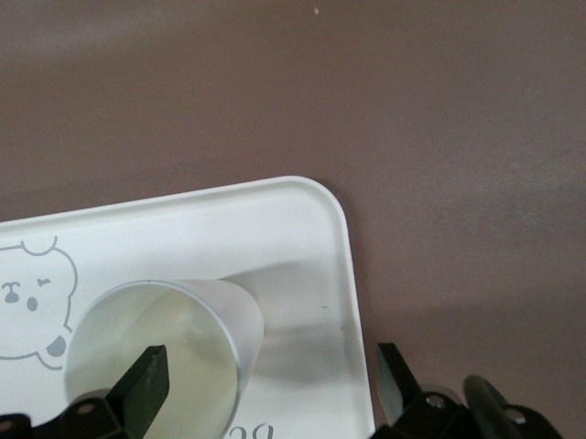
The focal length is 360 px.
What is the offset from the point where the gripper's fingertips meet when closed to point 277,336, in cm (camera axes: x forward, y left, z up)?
(5.2, 0.0, -1.1)

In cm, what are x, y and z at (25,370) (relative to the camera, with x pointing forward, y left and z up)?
(24.1, 18.6, -10.3)

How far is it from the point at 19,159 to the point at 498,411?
311 millimetres

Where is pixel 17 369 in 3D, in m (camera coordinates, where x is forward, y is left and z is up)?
(0.242, 0.191, -0.102)

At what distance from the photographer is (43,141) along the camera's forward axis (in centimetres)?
24.8

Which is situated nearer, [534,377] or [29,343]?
[534,377]

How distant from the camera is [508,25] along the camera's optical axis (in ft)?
0.677

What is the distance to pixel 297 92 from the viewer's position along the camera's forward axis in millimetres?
223

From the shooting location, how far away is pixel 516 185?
0.201 meters

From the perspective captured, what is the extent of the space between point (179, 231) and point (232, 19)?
0.143 metres

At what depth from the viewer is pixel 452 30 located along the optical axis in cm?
21.1

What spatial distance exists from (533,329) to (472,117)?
0.413 ft

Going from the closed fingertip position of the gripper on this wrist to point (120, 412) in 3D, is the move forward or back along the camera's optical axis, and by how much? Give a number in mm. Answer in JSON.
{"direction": "back", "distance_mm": 52}

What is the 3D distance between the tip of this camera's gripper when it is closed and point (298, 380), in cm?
6.3

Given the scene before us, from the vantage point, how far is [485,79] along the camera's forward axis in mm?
207

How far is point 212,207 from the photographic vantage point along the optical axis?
0.225m

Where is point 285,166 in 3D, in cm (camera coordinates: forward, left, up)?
(22.2, 0.6, 3.4)

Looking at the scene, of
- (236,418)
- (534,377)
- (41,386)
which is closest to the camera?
(534,377)

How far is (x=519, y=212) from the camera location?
201 mm

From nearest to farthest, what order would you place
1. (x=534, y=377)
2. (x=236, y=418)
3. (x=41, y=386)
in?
(x=534, y=377) < (x=236, y=418) < (x=41, y=386)

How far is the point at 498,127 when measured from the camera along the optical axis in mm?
204

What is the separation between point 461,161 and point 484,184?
18mm

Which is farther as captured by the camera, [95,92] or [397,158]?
[95,92]

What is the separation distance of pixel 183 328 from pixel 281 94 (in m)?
0.161

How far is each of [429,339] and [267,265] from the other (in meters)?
0.105

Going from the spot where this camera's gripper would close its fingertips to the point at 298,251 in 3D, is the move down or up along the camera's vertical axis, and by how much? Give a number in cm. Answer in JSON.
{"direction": "up", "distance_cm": 4.1}

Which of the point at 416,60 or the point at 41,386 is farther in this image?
the point at 41,386
